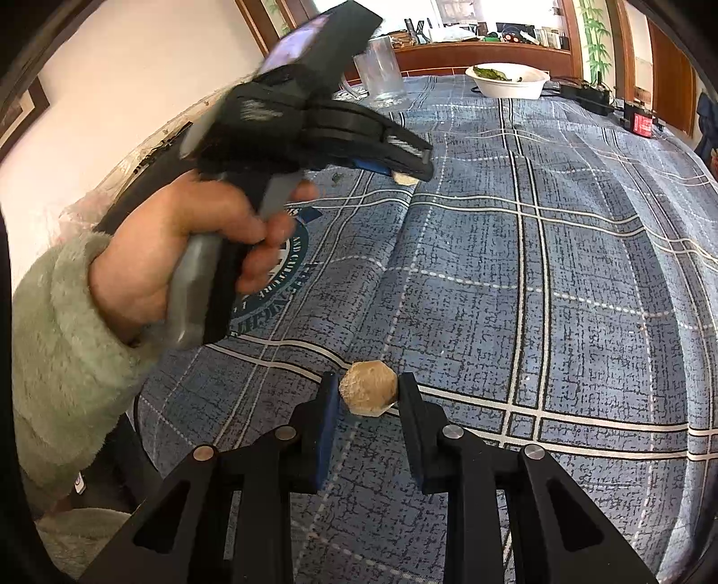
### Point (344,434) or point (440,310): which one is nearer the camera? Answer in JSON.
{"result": "point (344,434)"}

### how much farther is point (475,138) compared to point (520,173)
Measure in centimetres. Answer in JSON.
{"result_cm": 5.4}

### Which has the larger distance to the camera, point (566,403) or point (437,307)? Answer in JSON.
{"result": "point (437,307)"}

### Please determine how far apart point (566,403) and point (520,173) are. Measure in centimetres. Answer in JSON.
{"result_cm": 20.1}

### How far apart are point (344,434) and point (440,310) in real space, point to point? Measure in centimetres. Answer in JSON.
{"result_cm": 8.4}

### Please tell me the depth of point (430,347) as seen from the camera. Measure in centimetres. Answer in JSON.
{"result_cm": 14.0}

